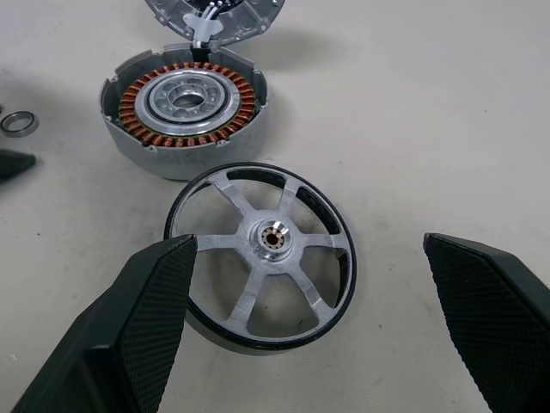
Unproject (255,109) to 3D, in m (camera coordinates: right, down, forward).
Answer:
(-0.011, -0.058, 0.198)

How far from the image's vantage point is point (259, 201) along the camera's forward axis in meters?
0.184

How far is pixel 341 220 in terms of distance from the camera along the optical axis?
0.528 ft

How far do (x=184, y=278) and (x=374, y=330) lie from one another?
0.095 m

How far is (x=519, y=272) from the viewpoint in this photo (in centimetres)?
7.1

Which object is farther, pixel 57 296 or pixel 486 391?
pixel 57 296

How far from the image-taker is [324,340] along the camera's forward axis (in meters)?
0.145

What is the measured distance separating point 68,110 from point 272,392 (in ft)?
0.685

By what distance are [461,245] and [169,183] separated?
148 millimetres

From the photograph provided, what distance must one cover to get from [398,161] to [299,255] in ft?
0.330

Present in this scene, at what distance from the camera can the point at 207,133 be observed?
18.2 cm

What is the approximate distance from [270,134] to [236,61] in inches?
1.97

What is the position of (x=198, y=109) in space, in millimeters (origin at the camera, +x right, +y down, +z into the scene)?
(-42, -55, 189)

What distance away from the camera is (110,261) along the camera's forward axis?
161 mm

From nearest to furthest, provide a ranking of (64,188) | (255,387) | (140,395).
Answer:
1. (140,395)
2. (255,387)
3. (64,188)

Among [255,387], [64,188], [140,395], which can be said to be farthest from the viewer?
[64,188]

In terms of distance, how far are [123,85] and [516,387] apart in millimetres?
218

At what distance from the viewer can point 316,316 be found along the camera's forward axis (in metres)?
0.134

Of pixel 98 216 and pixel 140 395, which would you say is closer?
pixel 140 395

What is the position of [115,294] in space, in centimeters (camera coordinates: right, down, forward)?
(-3.1, 1.7, 6.6)

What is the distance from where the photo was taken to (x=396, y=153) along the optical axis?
206mm

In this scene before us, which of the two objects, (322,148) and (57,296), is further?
(322,148)

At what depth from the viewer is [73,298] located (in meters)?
0.151
